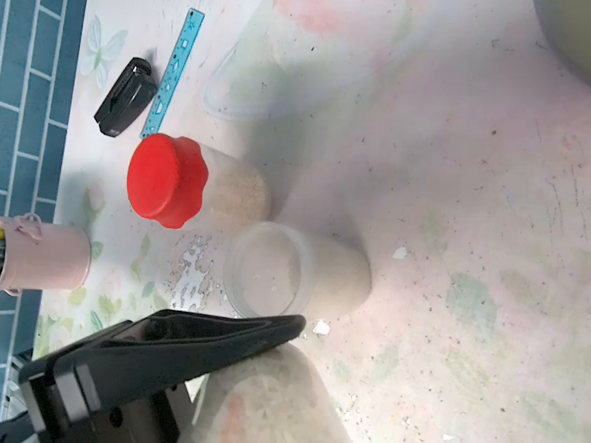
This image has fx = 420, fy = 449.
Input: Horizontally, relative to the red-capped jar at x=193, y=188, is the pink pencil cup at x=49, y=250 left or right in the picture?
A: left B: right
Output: A
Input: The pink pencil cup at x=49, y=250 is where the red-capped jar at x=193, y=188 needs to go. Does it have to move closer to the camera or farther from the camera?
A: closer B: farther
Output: B
